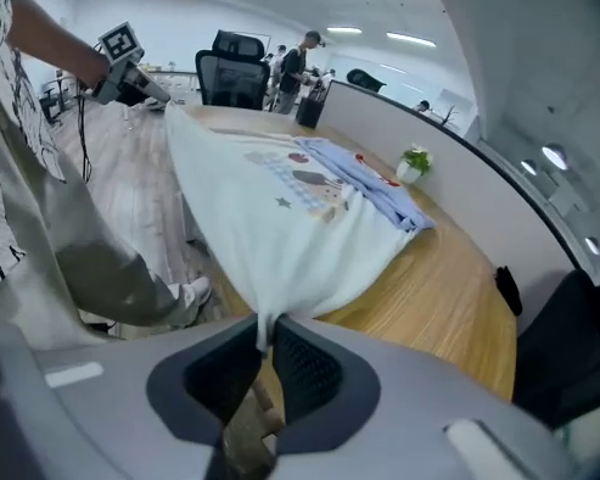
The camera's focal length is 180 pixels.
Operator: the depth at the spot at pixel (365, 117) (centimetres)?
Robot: 77.3 cm or so.
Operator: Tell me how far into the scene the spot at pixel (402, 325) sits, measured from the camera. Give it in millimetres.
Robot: 220 mm.
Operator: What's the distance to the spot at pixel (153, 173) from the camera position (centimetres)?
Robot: About 130.3 cm.
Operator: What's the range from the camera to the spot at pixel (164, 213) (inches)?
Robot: Close to 43.6 in.
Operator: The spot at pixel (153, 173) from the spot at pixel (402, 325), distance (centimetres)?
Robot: Around 195.5 cm, point to point.
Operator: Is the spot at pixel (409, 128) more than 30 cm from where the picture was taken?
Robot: Yep
